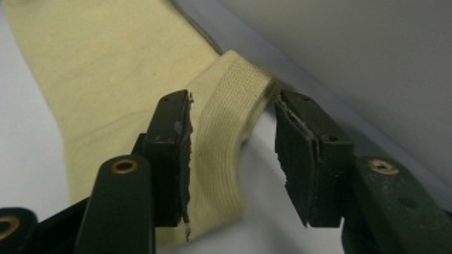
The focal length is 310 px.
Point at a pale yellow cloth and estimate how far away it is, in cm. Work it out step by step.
Pixel: (115, 51)
Edge pixels: (65, 163), (185, 21)
Span in the image = sqrt((185 - 65)^2 + (163 - 21)^2) = 186 px
Real span ≈ 8.2 cm
Distance = focal length * real span / span in the image = 310 * 8.2 / 186 = 13.7 cm
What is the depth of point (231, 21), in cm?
15.8
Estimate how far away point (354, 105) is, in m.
0.12
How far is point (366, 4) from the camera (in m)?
0.08
